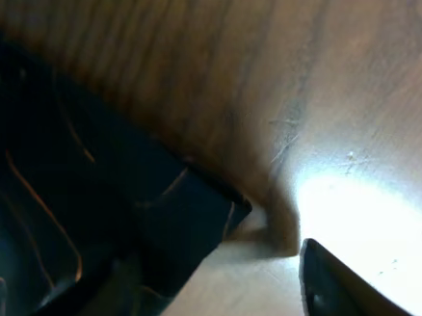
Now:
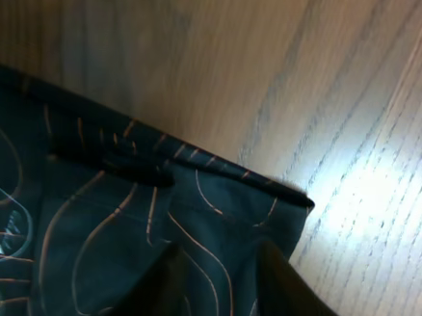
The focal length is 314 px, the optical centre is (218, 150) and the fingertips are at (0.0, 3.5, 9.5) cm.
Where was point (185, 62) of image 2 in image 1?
[401, 91]
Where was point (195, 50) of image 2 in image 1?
[421, 79]
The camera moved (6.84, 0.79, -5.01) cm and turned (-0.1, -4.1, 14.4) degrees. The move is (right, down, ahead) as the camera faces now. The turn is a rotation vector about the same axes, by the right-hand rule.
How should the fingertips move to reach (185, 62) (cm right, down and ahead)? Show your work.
In image 1: (401, 91)
Lens distortion: small
Corrected for the turn = (401, 91) rotated by (0.1, 4.1, -14.4) degrees = (410, 39)
Shift in x = 410 - 185 = 225 px
Pixels from centre = 410 - 218 = 192 px
Depth = (focal length × move right - pixels from centre × move ahead) / shift = (314 × 6.84 - 192 × (-5.01)) / 225 = (2147.76 - (-961.92)) / 225 = 3109.68 / 225 = 13.8 cm
Right of the camera = (x - centre x) × depth / focal length = (185 - 218) × 13.8 / 314 = -1.5 cm
Down from the camera = (y - centre y) × depth / focal length = (62 - 150) × 13.8 / 314 = -3.9 cm
From the fingertips = (right, down, depth) - fingertips = (-1.5, -3.9, 13.8) - (0.0, 3.5, 9.5) = (-1.5, -7.4, 4.3) cm
Between the fingers? no
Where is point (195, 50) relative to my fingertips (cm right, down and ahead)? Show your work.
In image 1: (421, 79)
Lens distortion: small
Corrected for the turn = (421, 79) rotated by (0.1, 4.1, -14.4) degrees = (428, 21)
Shift in x = 428 - 195 = 233 px
Pixels from centre = 428 - 218 = 210 px
Depth = (focal length × move right - pixels from centre × move ahead) / shift = (314 × 6.84 - 210 × (-5.01)) / 233 = (2147.76 - (-1052.1)) / 233 = 3199.86 / 233 = 13.7 cm
Right of the camera = (x - centre x) × depth / focal length = (195 - 218) × 13.7 / 314 = -1.0 cm
Down from the camera = (y - centre y) × depth / focal length = (50 - 150) × 13.7 / 314 = -4.4 cm
From the fingertips = (right, down, depth) - fingertips = (-1.0, -4.4, 13.7) - (0.0, 3.5, 9.5) = (-1.0, -7.9, 4.2) cm
Between the fingers? no
